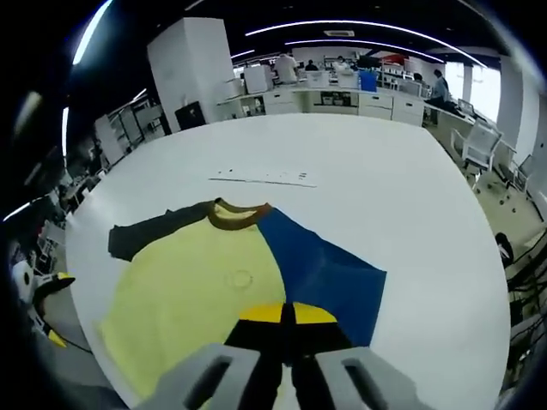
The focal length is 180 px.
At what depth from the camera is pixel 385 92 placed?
5.182 feet

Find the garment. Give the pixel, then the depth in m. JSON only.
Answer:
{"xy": [222, 291], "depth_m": 0.223}

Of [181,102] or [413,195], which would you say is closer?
[413,195]

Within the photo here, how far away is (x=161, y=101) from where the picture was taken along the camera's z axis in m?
2.320

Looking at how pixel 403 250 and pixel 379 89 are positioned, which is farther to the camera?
pixel 379 89

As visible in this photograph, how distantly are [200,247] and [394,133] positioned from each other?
73.4 cm

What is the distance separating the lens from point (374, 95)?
4.837ft

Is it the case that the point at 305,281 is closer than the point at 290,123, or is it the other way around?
the point at 305,281

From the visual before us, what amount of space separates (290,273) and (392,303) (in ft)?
0.476

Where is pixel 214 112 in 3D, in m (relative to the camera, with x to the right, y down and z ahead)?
(-0.912, -1.417, 2.400)

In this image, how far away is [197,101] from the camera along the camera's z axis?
84.92 inches

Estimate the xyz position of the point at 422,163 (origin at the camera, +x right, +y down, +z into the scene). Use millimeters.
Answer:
(423, -131, 378)

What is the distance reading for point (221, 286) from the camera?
0.751 ft

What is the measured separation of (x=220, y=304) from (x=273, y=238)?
0.130 meters

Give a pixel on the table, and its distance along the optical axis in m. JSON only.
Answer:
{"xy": [368, 171], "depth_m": 0.381}

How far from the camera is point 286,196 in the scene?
0.357 metres

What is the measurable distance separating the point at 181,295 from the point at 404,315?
0.315 m

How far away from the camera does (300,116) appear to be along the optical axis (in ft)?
2.613

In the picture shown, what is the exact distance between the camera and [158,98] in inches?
90.18

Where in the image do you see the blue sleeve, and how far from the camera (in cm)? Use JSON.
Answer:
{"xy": [330, 275], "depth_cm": 20.4}
